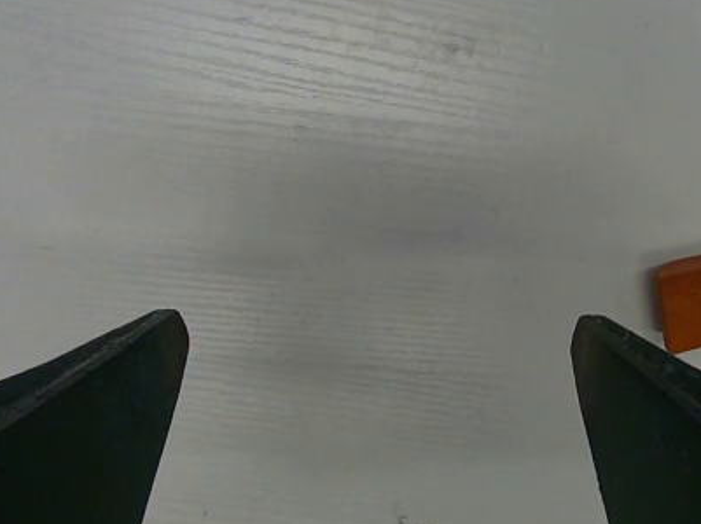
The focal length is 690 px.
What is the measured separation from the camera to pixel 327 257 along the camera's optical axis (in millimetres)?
247

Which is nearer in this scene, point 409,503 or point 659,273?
point 659,273

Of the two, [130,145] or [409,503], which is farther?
[409,503]

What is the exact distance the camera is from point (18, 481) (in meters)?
0.091

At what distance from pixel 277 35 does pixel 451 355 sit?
5.12 inches

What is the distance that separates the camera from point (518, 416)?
0.853ft

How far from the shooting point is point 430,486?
0.265 m

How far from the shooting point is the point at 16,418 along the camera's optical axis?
0.091m

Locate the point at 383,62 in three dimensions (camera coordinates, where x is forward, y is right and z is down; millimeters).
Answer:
(234, 12, -69)

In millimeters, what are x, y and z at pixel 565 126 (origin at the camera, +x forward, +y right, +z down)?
(240, 77, -49)

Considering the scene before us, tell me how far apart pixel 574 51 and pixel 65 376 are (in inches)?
7.85

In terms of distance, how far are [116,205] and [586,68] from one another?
0.564 feet

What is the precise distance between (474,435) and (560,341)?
4.9cm

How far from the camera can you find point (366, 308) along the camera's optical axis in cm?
25.1

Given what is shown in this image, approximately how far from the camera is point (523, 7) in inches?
9.13

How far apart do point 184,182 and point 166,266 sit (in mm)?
30

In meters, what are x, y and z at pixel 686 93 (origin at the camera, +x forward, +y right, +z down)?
(0.238, 0.122, -0.062)

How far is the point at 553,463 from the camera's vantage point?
0.264 m

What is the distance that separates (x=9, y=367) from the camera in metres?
0.252

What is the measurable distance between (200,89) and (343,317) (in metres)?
0.094
